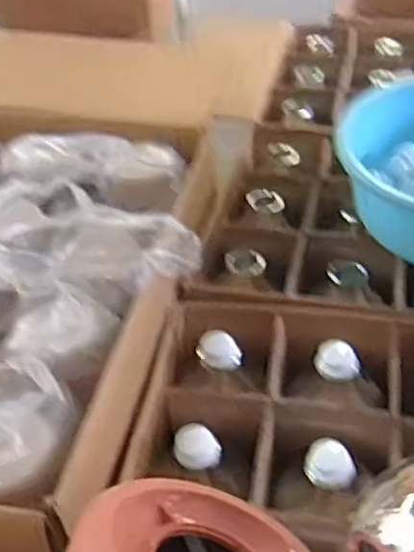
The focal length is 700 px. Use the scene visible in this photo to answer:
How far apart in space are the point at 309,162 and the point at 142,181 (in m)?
0.334

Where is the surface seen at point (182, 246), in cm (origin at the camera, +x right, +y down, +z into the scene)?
(-3.0, -3.7, 91.3)

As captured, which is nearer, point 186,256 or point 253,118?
point 186,256

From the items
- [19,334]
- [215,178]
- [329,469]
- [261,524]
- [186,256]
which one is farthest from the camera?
[215,178]

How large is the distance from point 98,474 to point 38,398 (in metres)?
0.103

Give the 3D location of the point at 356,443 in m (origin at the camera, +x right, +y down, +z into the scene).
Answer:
(0.176, 0.197, 0.805)

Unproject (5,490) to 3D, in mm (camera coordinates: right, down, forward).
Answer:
(-190, 203, 671)

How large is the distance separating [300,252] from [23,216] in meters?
0.389

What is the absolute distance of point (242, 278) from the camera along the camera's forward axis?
3.400 ft

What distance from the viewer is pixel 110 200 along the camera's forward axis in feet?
3.523

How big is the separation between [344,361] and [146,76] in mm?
599

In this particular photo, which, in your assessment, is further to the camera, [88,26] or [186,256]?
[88,26]

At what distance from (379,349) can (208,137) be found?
17.59 inches

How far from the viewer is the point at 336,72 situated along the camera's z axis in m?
1.445

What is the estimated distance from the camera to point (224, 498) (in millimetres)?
441

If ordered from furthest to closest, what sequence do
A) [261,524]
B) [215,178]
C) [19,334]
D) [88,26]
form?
1. [88,26]
2. [215,178]
3. [19,334]
4. [261,524]

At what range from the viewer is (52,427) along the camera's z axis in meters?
0.720

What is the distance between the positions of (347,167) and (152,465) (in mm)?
471

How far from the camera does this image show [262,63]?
1.323 m

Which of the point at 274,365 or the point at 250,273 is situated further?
the point at 250,273

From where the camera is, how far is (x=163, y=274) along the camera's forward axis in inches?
35.26

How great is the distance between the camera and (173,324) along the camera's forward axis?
90.1 centimetres

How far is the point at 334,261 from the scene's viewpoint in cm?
100.8
